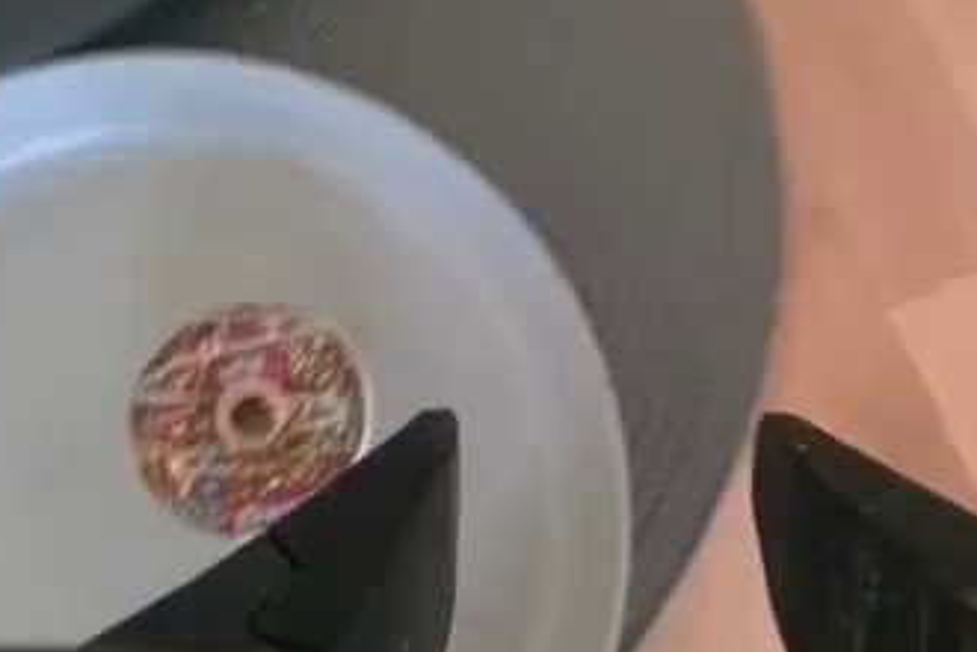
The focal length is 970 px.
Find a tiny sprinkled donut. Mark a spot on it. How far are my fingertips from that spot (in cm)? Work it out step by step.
Where the fingertips would meet: at (619, 480), depth ≈ 10.9 cm
Tiny sprinkled donut: at (247, 398), depth ≈ 19.5 cm
Forward = object depth - fingertip depth = 19.5 - 10.9 = 8.6 cm
Right of the fingertips ≈ -6.7 cm
Down from the fingertips ≈ -0.2 cm
Distance = √(forward² + right² + down²) = √(8.6² + (-6.7)² + (-0.2)²) = 10.9 cm
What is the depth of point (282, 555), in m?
0.072
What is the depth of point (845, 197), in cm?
24.0
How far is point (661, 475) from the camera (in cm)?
21.5
